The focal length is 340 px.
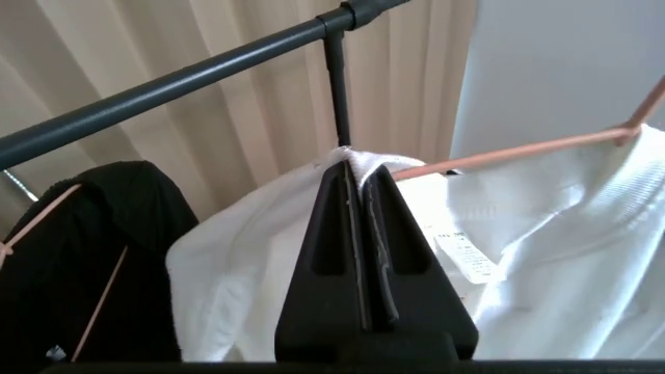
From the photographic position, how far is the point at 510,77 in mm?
954

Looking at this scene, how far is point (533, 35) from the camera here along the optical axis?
0.848 metres

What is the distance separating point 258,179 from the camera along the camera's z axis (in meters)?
0.887

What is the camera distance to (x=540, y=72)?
888mm

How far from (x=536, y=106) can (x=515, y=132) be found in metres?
0.110

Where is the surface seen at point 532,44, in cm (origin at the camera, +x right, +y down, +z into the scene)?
(52.6, -37.7, 86.1)

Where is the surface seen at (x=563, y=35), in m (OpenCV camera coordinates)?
(0.566, -0.371, 0.801)

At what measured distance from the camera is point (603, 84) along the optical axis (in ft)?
2.652

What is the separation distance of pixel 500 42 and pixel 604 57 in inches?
9.56

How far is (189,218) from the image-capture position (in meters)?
0.562

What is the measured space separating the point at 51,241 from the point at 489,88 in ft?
3.597

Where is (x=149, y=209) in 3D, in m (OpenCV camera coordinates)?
(-0.254, 0.029, 0.468)

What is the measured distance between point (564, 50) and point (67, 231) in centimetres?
106.3

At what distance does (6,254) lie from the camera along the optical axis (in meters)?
0.318

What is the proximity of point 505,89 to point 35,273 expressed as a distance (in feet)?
3.661

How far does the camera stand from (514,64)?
3.031 ft

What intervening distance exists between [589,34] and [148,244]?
100.2 centimetres

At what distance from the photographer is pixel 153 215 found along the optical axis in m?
0.473

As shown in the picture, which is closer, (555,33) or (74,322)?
(74,322)
